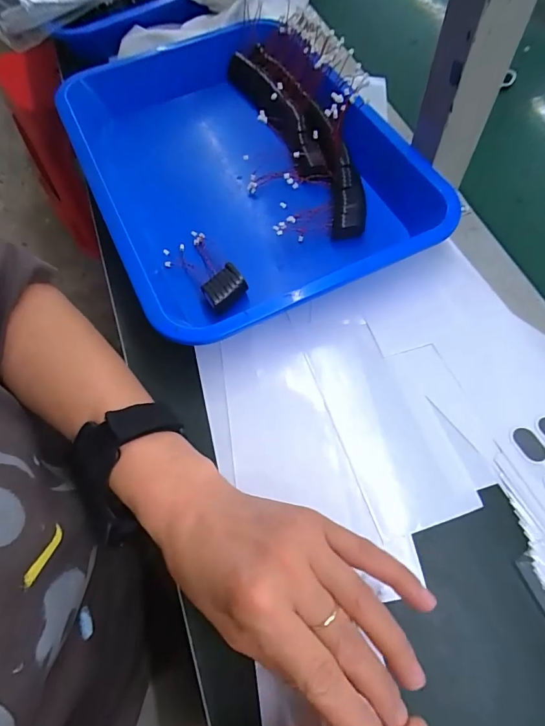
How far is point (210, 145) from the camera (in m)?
0.384
